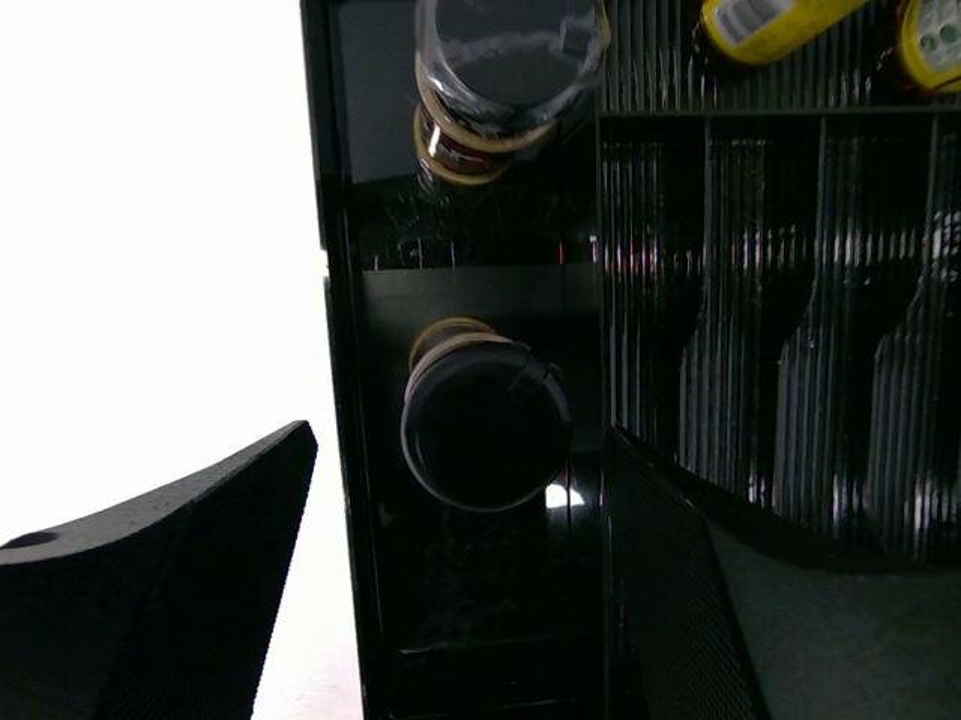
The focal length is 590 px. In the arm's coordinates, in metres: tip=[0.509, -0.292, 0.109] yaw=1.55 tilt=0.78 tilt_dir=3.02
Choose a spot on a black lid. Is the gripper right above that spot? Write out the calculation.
Black lid: at (485, 423)
Going straight down, the gripper lands at: (454, 433)
Gap right in the picture ≈ 0.005 m
Gap up in the picture ≈ 0.008 m
Picture right, in the arm's axes = (cos(yaw), sin(yaw)) = (cos(1.55), sin(1.55)) = (0.021, 1.000)
Picture up, in the arm's axes = (-sin(yaw), cos(yaw)) = (-1.000, 0.021)
Move = gap right * picture right + gap up * picture up = 0.005 * (0.021, 1.000) + 0.008 * (-1.000, 0.021) = (-0.008, 0.005) m
Goal = tip + move = (0.509, -0.292) + (-0.008, 0.005) = (0.501, -0.287) m
Length of the move = sqrt((-0.008)^2 + 0.005^2) = 0.009 m
Lined up (within 0.02 m)? 0.009 < 0.02, so yes
